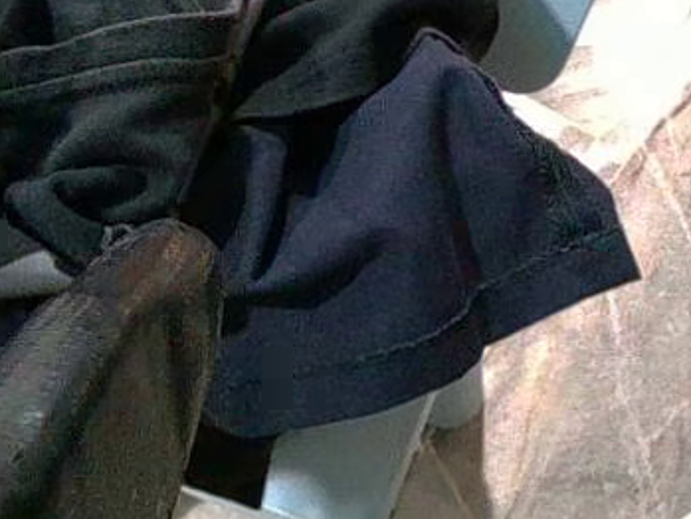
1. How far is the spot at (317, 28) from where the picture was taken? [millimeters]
286 mm from the camera.
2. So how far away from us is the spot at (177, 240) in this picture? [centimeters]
I'd say 9.6 cm.
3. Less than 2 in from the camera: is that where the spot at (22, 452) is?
no
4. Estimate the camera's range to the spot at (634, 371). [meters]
0.879 m from the camera.
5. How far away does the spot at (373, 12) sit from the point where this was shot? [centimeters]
About 28.8 cm from the camera.
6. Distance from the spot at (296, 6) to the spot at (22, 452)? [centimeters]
Close to 26.2 cm.
